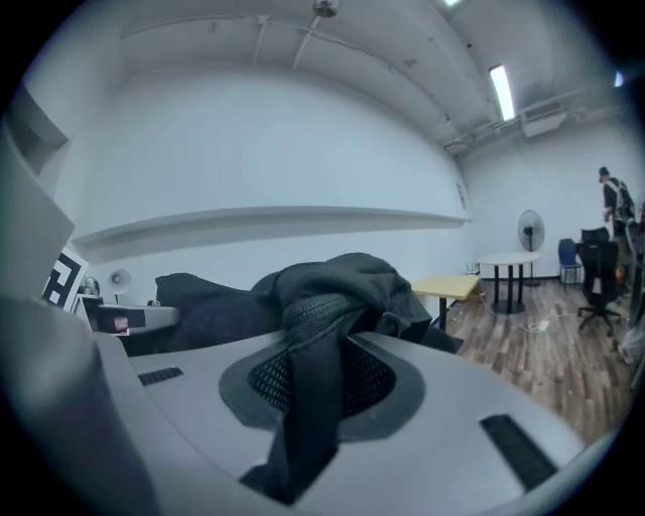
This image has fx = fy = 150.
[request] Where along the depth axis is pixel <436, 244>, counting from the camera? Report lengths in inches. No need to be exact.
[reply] Approximately 68 in
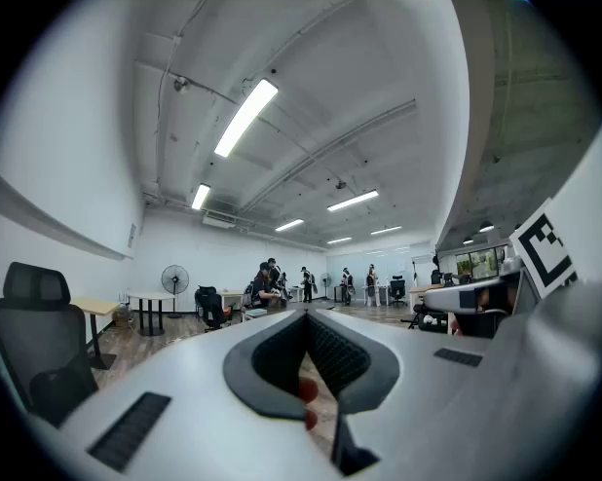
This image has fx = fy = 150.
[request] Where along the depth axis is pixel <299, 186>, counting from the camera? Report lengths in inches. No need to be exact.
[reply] Approximately 136 in
